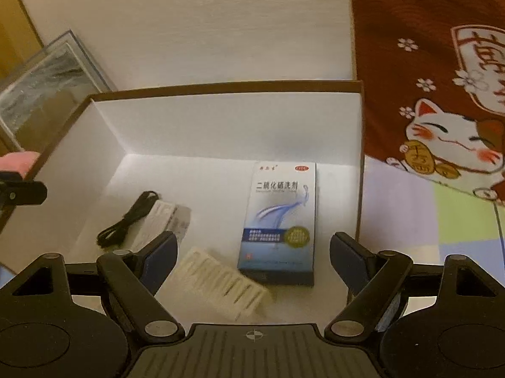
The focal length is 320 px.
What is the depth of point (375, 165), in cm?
34.6
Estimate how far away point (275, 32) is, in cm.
44.2
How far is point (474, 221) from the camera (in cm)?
26.7
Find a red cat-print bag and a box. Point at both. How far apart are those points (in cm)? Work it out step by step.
Red cat-print bag: at (475, 37), depth ~ 18.4 cm
Box: at (276, 245), depth ~ 26.3 cm
Difference across the image ~ 22.2 cm
Depth difference = 26.3 - 18.4 = 7.9 cm
Total distance = sqrt(difference across the image**2 + depth difference**2) = sqrt(22.2**2 + 7.9**2) = 23.6 cm
